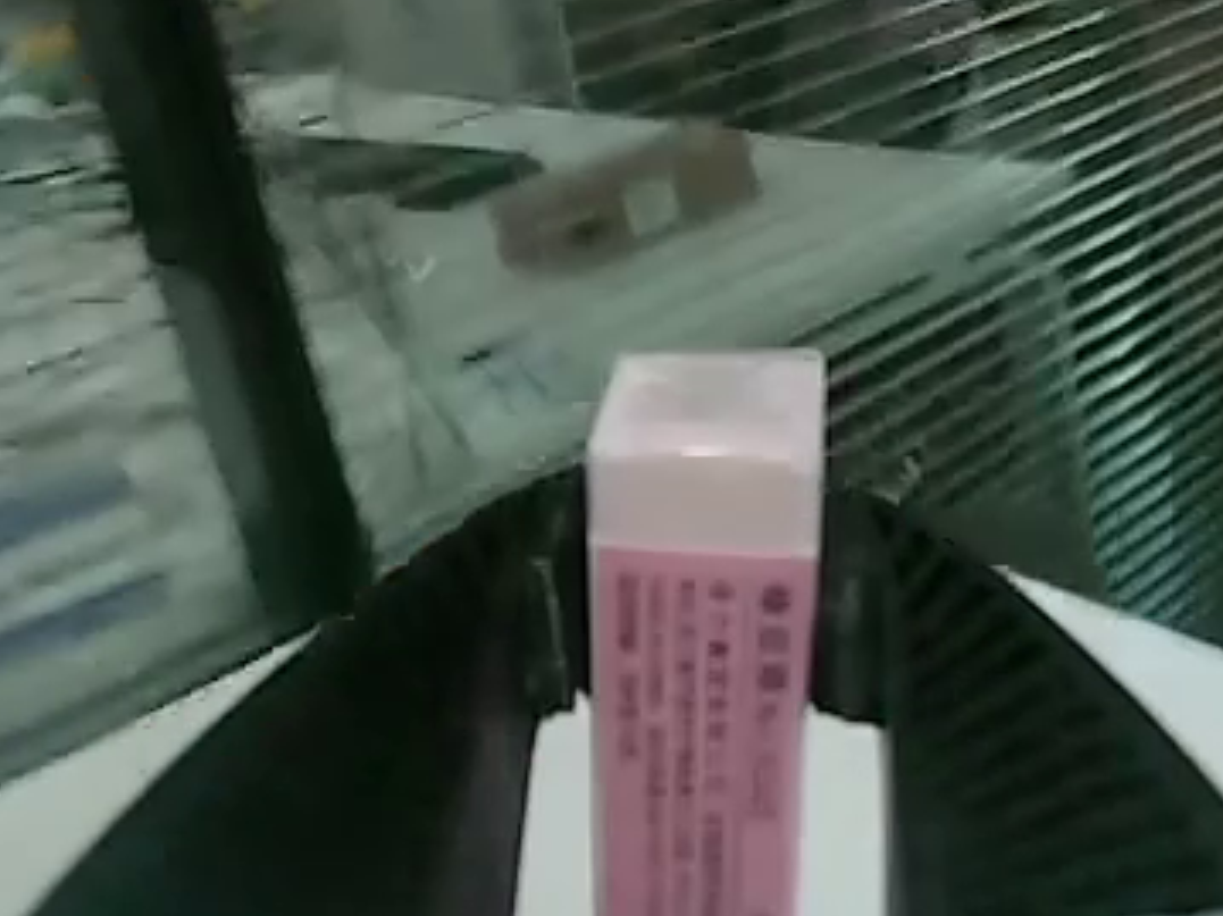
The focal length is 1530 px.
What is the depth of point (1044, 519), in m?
1.098
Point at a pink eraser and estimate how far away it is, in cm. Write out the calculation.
Position in the image: (710, 444)
Edge pixels: (594, 715), (802, 715)
Span in pixels = 802 − 594 = 208 px
True span ≈ 1.8 cm
Depth = focal length × true span / span in pixels = 1530 × 1.8 / 208 = 13.2 cm
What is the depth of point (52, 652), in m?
0.683
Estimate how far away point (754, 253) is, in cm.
90.1
